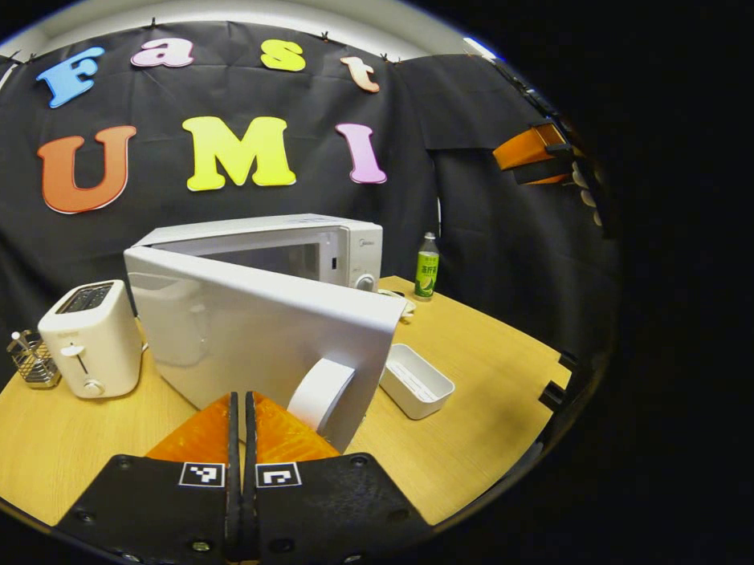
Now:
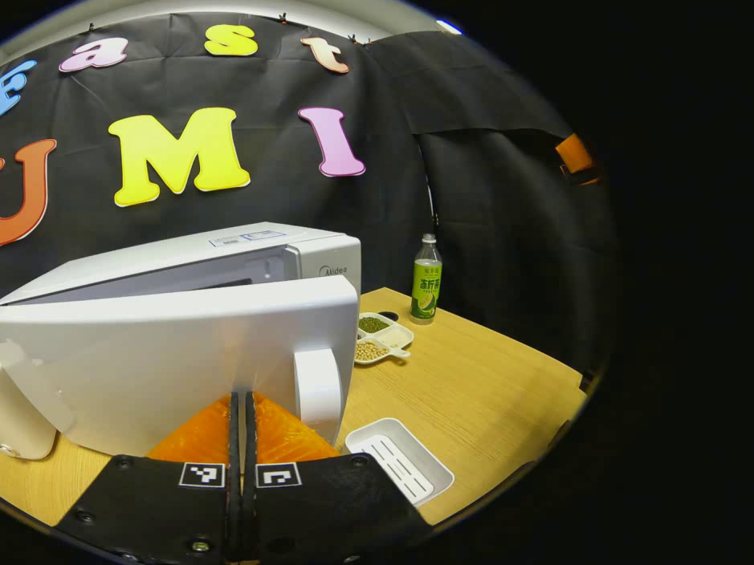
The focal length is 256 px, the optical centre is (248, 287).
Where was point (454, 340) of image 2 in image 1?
[450, 316]
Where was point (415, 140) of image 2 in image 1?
[429, 155]
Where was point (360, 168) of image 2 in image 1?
[382, 178]
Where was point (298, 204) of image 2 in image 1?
[331, 202]
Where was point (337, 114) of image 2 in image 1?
[367, 130]
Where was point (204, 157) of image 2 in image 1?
[261, 158]
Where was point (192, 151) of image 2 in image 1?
[251, 152]
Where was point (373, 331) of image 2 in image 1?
hidden
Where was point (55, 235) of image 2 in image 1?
[127, 209]
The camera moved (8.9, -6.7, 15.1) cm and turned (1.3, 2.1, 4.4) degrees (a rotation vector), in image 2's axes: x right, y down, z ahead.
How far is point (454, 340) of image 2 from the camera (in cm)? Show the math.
Match in image 1: (450, 316)
Lens distortion: too large to triangulate
Depth ≈ 36.5 cm
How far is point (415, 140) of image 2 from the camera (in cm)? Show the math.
Match in image 1: (429, 155)
Lens distortion: too large to triangulate
Depth ≈ 62.1 cm
